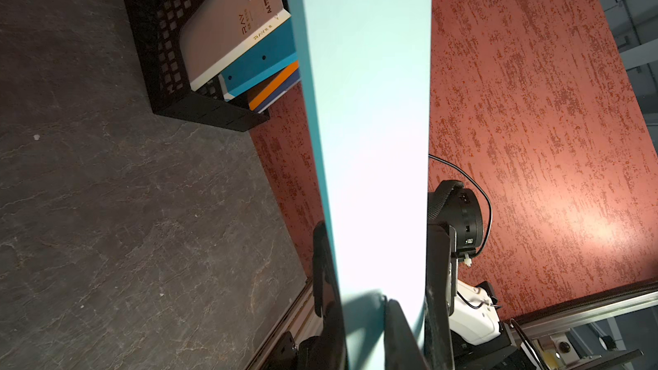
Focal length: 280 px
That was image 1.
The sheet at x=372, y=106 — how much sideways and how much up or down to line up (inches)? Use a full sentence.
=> The alignment correction needed for the sheet at x=372, y=106 in the gripper's frame is 0.1 in to the right and 2.7 in up.
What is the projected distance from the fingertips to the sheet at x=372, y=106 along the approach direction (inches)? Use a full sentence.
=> In the pointing direction, the distance still to close between the jaws and the sheet at x=372, y=106 is 0.2 in.
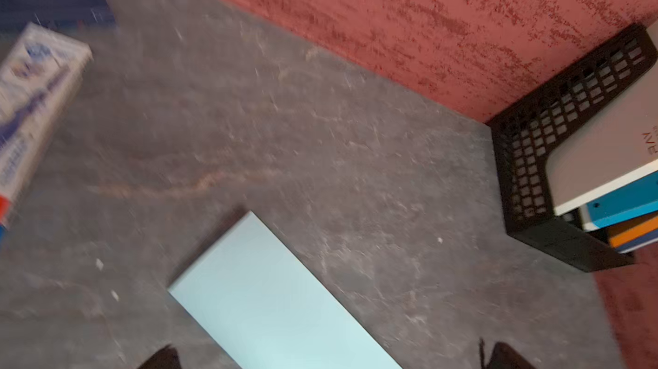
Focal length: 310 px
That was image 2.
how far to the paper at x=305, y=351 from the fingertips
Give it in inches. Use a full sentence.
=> The gap between the jaw tips and the paper at x=305, y=351 is about 9.5 in.
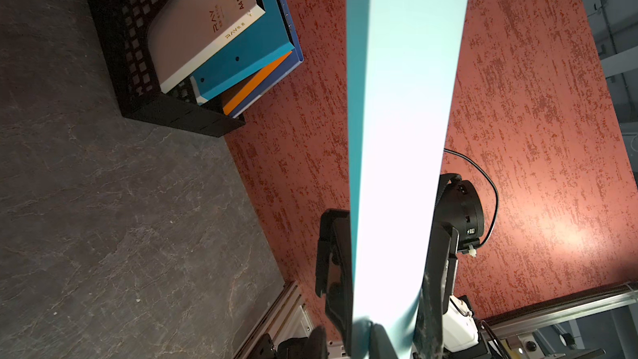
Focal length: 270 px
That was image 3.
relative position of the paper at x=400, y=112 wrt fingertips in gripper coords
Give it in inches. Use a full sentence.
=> For the jaws to reach the paper at x=400, y=112, they need to travel 0.5 in to the right, 2.8 in up and 0.3 in forward.
